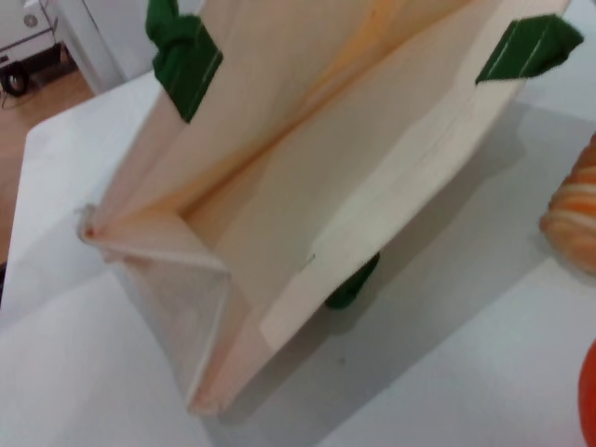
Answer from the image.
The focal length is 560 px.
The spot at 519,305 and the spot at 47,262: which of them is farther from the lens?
The spot at 47,262.
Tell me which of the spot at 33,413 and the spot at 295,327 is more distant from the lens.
My answer is the spot at 33,413.
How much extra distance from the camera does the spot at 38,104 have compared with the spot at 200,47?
248.8 cm.
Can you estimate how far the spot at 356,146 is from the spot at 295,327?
About 12.1 cm, straight-line.
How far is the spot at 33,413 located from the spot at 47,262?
The distance is about 15.8 cm.
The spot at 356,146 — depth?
Roughly 32.1 cm.
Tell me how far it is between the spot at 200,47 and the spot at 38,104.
Best guess: 281.9 cm.
